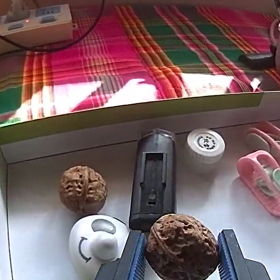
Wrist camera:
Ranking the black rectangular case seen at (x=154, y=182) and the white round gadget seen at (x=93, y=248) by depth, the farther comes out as the black rectangular case.
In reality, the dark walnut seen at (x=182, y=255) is 31 mm wide.
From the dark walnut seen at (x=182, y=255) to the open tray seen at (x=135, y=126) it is 113 mm.
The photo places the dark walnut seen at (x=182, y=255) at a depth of 105 mm.
